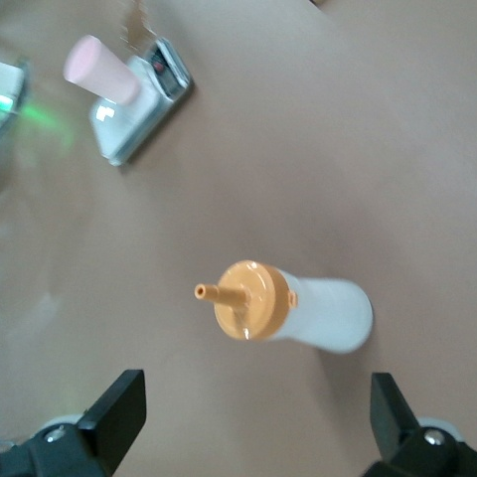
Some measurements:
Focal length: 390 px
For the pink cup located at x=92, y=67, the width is 6.7 centimetres.
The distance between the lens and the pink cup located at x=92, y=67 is 55.7 centimetres.
